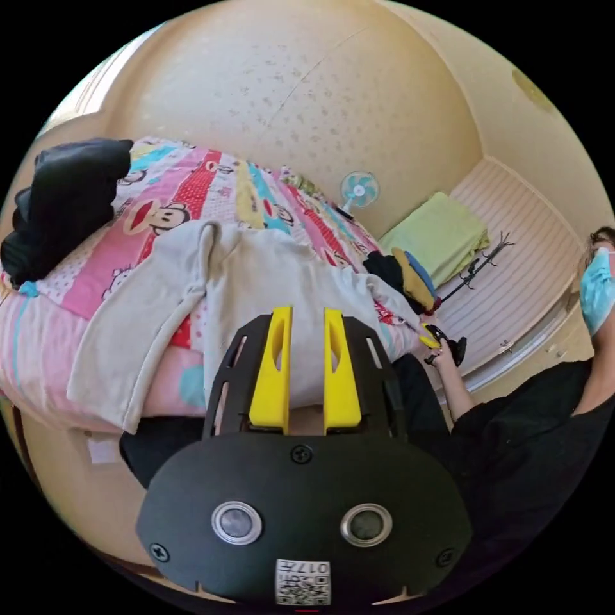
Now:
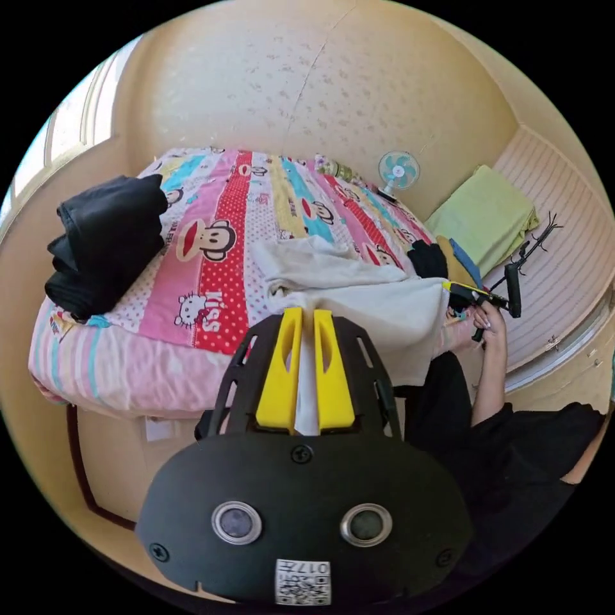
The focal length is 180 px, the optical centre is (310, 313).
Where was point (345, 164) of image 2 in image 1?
[309, 179]
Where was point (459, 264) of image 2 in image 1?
[414, 273]
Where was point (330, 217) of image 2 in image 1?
[290, 220]
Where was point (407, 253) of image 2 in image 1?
[363, 262]
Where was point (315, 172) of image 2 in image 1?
[279, 181]
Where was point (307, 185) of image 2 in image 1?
[270, 190]
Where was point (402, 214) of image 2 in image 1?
[358, 230]
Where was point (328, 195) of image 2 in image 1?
[290, 202]
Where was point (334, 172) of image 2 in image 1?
[297, 184]
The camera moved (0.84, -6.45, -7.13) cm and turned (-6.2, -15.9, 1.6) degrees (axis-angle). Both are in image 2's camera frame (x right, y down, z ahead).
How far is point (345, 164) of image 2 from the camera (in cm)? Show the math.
Match in image 1: (309, 179)
Lens distortion: too large to triangulate
Depth by eye: about 148.1 cm
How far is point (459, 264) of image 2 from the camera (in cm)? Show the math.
Match in image 1: (414, 273)
Lens distortion: too large to triangulate
Depth by eye: about 75.3 cm
